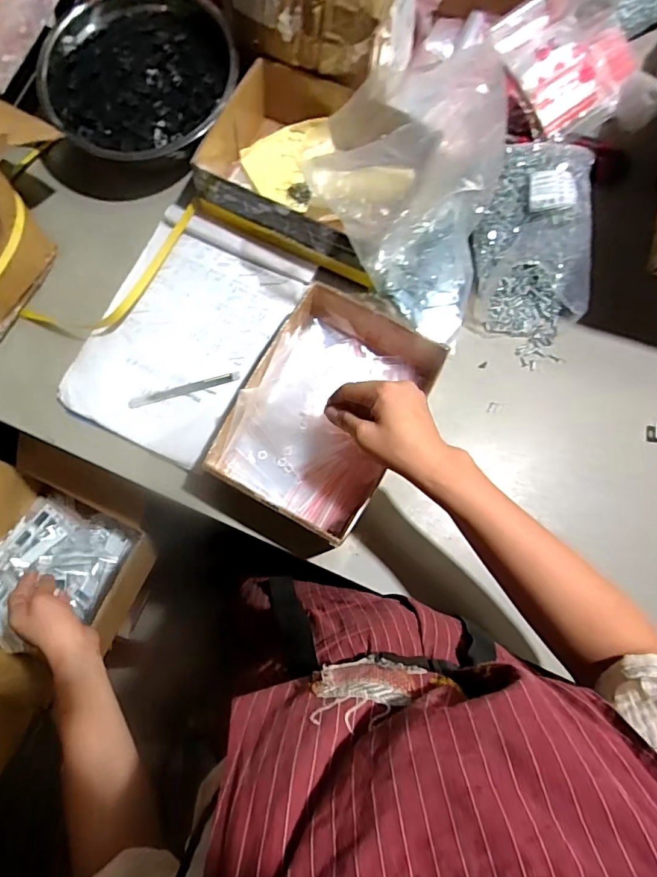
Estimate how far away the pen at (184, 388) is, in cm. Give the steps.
Edge pixels: (128, 404), (239, 376)
Real span across the line of sight ≈ 14.4 cm
Span in the image = √((239 − 128)² + (404 − 376)²) = 114 px
Focal length ≈ 460 px
Distance from the camera = focal length × real span / span in the image = 460 × 14.4 / 114 = 58.1 cm
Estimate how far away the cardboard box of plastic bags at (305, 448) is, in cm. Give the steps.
Edge pixels: (381, 311), (268, 507)
Real span across the line of sight ≈ 26.1 cm
Span in the image = √((381 − 268)² + (507 − 311)²) = 226 px
Distance from the camera = focal length × real span / span in the image = 460 × 26.1 / 226 = 53.1 cm
